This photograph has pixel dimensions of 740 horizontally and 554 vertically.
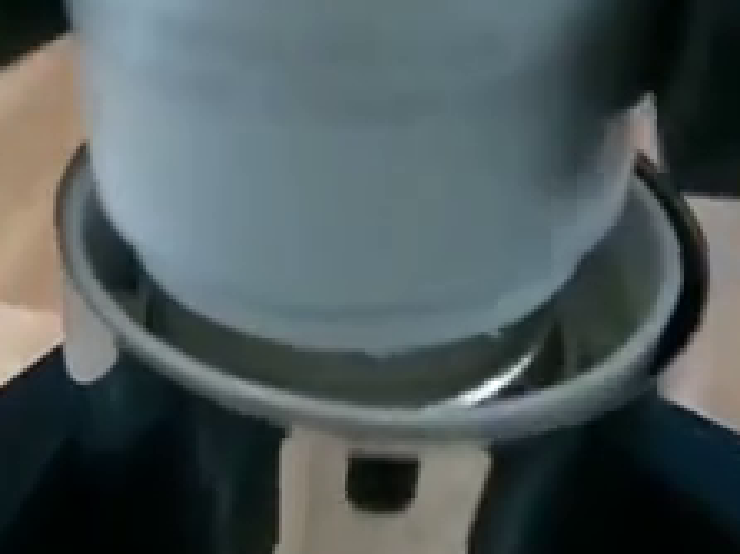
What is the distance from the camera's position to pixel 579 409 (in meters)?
0.07

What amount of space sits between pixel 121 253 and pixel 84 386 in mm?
11

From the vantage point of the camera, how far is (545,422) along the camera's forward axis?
0.07 metres

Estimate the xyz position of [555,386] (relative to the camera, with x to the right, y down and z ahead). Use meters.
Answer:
(0.012, 0.007, 0.073)

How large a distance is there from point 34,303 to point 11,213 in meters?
0.05

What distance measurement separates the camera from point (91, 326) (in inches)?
2.91

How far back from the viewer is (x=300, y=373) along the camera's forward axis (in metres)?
0.07

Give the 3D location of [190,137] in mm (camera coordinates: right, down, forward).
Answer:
(-11, -8, 63)

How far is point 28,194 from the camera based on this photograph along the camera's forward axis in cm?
37.8

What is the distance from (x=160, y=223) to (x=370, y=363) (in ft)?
0.05

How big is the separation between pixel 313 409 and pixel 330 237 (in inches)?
0.44

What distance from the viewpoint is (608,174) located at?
2.74 inches

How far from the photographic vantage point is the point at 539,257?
0.07 metres

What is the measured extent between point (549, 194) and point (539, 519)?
23mm

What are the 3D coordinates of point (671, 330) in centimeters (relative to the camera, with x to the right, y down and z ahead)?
(2.0, 0.3, 7.6)

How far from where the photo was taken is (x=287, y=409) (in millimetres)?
68

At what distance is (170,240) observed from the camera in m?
0.07
